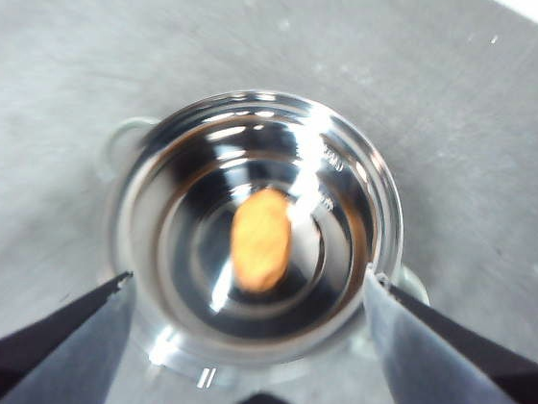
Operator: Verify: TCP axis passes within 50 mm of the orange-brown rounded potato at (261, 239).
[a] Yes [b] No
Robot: [b] No
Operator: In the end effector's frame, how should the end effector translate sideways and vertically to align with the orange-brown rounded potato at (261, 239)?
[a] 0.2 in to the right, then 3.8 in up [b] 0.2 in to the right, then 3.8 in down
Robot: [b] 0.2 in to the right, then 3.8 in down
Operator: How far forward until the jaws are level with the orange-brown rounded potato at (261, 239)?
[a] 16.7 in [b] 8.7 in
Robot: [b] 8.7 in
